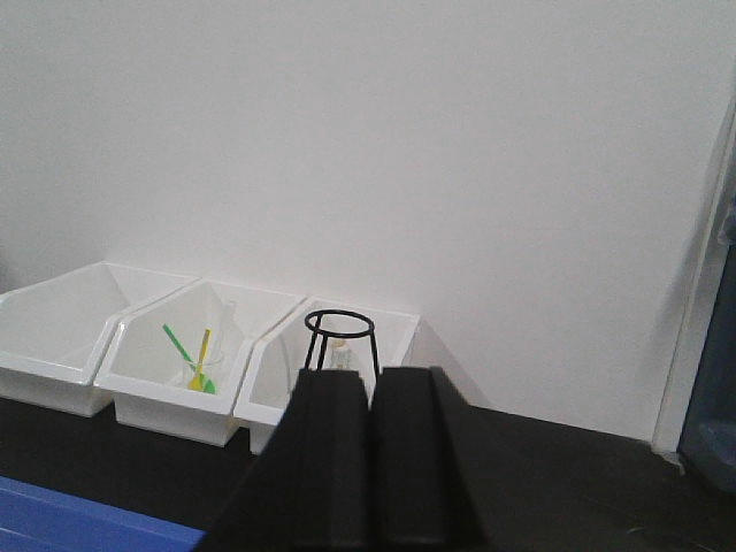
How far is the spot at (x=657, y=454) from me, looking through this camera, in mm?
693
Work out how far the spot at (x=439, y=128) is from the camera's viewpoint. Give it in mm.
701
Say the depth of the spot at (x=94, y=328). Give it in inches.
32.0
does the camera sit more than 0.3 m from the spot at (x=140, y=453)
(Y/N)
Y.
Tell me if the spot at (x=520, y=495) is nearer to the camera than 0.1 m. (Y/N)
Y.
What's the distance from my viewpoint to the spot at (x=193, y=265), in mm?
813
